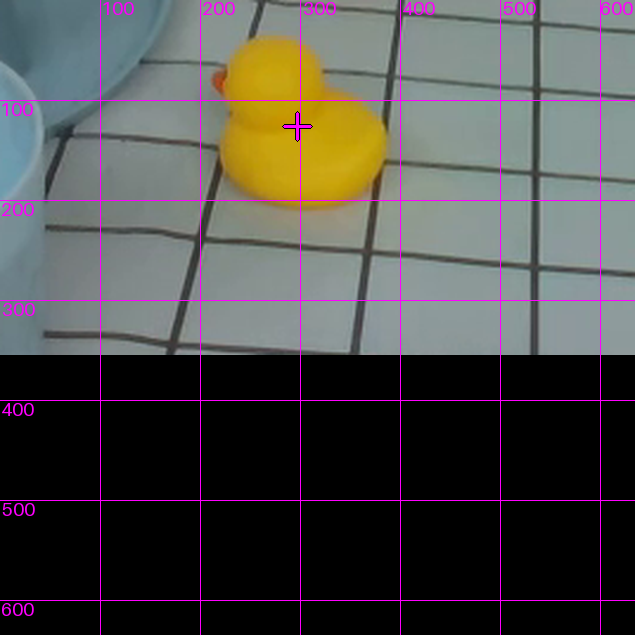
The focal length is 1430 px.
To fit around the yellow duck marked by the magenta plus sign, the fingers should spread 50 mm.
